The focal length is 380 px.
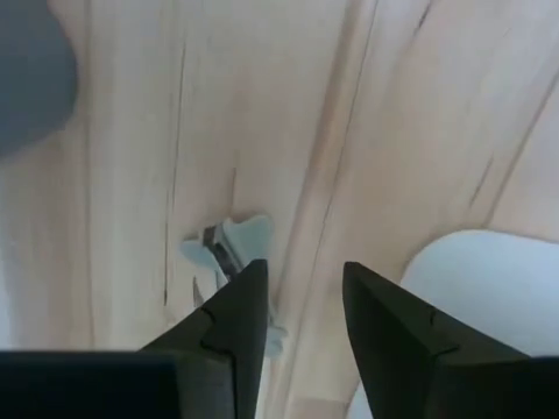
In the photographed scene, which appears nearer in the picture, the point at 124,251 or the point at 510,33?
the point at 510,33

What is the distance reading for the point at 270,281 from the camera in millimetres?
154

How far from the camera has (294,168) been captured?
5.40 inches

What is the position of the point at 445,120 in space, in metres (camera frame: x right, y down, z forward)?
(0.057, -0.031, 0.132)

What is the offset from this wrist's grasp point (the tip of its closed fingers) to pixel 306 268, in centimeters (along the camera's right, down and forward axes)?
(0.2, 0.4, 4.3)

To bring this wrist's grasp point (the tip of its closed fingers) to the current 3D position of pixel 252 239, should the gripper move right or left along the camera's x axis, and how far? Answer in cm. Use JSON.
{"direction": "left", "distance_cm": 1.9}

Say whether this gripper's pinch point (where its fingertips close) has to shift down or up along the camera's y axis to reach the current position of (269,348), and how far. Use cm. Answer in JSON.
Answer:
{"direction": "down", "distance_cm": 4.1}

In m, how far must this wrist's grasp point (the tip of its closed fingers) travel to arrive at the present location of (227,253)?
0.05

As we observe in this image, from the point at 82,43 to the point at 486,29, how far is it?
0.13 m

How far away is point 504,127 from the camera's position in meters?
0.13

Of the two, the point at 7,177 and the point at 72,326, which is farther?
the point at 72,326

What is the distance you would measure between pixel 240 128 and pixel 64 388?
0.349ft

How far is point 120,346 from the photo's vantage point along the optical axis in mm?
165

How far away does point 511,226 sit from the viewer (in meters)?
0.15

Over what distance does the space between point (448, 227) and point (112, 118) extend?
12.9 cm

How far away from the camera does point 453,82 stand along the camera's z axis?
12.7cm

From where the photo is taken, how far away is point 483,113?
131 mm

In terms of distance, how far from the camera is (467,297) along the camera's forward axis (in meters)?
0.16

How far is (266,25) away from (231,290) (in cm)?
8.4

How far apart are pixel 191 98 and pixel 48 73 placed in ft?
0.14

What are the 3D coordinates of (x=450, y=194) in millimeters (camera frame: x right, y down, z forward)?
(63, -5, 142)

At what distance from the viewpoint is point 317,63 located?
12.4 cm

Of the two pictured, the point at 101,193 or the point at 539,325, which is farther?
the point at 539,325

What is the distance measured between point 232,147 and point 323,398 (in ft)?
0.41

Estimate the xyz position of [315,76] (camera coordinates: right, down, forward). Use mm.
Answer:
(12, -44, 126)
